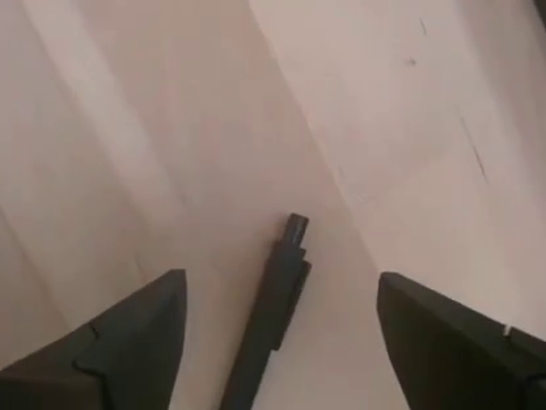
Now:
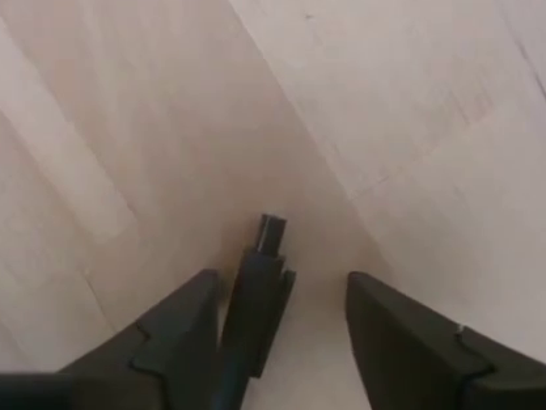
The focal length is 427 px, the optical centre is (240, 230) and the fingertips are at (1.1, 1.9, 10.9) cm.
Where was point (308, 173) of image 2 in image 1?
[321, 186]
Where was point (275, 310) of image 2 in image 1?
[294, 293]
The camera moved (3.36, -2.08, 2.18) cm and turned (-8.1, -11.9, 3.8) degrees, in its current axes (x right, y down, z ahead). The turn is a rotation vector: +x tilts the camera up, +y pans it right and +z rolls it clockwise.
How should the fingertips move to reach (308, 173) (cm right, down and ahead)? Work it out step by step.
In image 1: (321, 186)
Lens distortion: small
Without the rotation = (321, 186) rotated by (8.1, 11.9, -3.8) degrees = (416, 110)
Disparity in x = 416 - 308 = 108 px
Pixels from centre = 416 - 240 = 176 px
Depth = (focal length × move right - pixels from centre × move ahead) / disparity = (427 × 3.36 - 176 × 2.18) / 108 = (1434.72 - 383.68) / 108 = 1051.04 / 108 = 9.7 cm
Right of the camera = (x - centre x) × depth / focal length = (308 - 240) × 9.7 / 427 = 1.5 cm
Down from the camera = (y - centre y) × depth / focal length = (173 - 230) × 9.7 / 427 = -1.3 cm
From the fingertips = (right, down, depth) - fingertips = (1.5, -1.3, 9.7) - (1.1, 1.9, 10.9) = (0.4, -3.2, -1.2) cm
Would the fingertips close on that exact spot? no
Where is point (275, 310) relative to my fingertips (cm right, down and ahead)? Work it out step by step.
In image 1: (294, 293)
Lens distortion: small
Without the rotation = (294, 293) rotated by (8.1, 11.9, -3.8) degrees = (389, 227)
Disparity in x = 389 - 275 = 114 px
Pixels from centre = 389 - 240 = 149 px
Depth = (focal length × move right - pixels from centre × move ahead) / disparity = (427 × 3.36 - 149 × 2.18) / 114 = (1434.72 - 324.82) / 114 = 1109.9 / 114 = 9.7 cm
Right of the camera = (x - centre x) × depth / focal length = (275 - 240) × 9.7 / 427 = 0.8 cm
Down from the camera = (y - centre y) × depth / focal length = (310 - 230) × 9.7 / 427 = 1.8 cm
From the fingertips = (right, down, depth) - fingertips = (0.8, 1.8, 9.7) - (1.1, 1.9, 10.9) = (-0.3, -0.1, -1.2) cm
Would the fingertips close on that exact spot? yes
